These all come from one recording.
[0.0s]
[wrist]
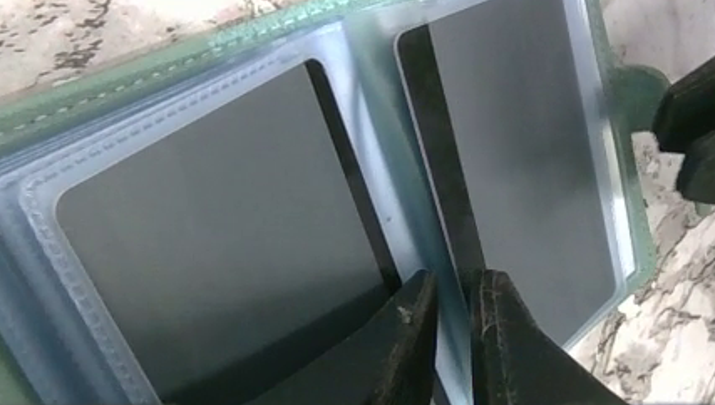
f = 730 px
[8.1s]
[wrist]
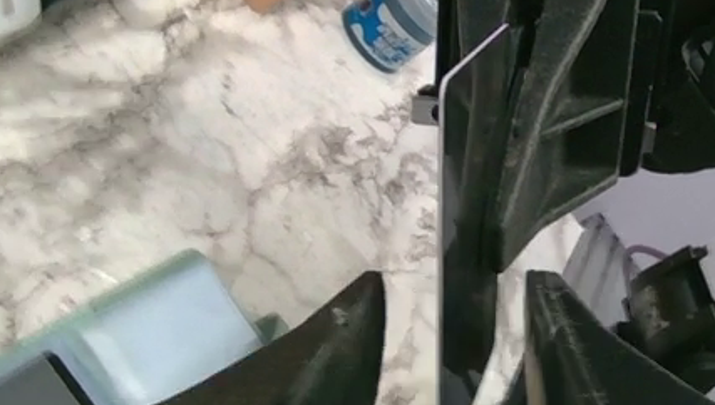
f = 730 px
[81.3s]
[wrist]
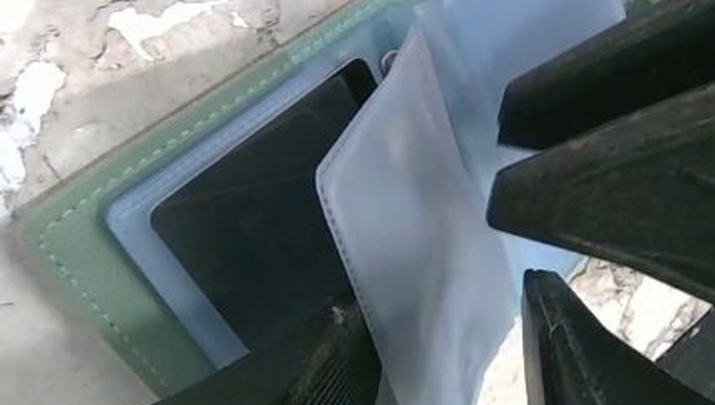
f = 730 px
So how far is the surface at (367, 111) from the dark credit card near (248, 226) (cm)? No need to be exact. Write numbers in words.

Four centimetres.

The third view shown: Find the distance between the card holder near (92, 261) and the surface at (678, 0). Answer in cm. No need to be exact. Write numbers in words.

Twelve centimetres.

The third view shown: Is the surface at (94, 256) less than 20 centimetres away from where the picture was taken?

Yes.

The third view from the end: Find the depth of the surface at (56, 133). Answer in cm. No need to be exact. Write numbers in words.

Eleven centimetres.

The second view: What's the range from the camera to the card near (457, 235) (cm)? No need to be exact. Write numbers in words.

Sixteen centimetres.

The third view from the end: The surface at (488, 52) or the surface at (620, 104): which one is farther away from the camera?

The surface at (620, 104).

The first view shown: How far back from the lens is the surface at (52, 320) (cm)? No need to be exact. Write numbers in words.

Eleven centimetres.

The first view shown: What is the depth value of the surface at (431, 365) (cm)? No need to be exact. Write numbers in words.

Fourteen centimetres.

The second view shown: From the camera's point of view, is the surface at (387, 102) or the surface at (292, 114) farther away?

The surface at (387, 102).

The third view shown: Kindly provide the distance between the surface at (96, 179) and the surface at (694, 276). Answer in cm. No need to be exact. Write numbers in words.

Eleven centimetres.

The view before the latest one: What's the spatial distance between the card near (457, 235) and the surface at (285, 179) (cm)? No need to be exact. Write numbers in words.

Twenty-eight centimetres.

